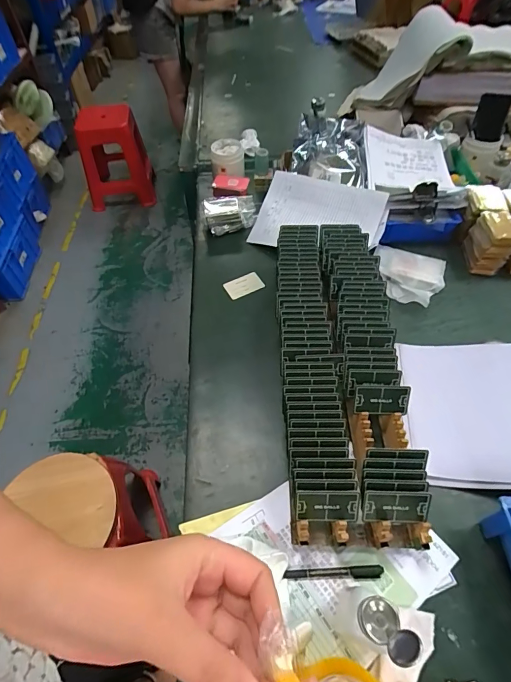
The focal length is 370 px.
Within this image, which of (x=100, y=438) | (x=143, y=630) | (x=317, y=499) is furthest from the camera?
(x=100, y=438)

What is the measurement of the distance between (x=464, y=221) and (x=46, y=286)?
1837 millimetres

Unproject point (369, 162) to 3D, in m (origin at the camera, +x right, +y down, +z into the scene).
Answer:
(0.296, -0.467, 0.956)

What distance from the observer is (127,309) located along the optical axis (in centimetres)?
181.1

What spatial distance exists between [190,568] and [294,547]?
0.39m

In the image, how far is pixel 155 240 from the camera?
2.12m

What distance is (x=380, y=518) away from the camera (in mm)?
516

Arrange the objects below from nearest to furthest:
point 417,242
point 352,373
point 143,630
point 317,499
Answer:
1. point 143,630
2. point 317,499
3. point 352,373
4. point 417,242

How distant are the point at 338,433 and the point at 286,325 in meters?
0.21

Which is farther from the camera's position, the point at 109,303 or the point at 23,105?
the point at 23,105

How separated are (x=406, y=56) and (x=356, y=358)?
3.662ft

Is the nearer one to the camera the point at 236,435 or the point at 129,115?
the point at 236,435

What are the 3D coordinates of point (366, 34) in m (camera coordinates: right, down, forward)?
(0.468, -1.294, 1.522)

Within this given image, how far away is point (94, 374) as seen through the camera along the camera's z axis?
1590mm

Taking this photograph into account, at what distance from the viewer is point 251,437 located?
2.143 feet

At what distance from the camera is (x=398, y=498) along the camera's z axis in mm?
499

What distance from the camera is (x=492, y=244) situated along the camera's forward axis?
787 millimetres

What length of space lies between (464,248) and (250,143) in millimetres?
696

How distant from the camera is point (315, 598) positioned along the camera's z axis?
0.53 metres

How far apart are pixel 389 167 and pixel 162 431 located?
1186 mm

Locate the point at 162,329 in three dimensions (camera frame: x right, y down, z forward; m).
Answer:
(-0.448, -0.056, 1.762)

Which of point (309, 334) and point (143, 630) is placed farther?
point (309, 334)

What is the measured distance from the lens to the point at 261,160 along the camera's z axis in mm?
1072
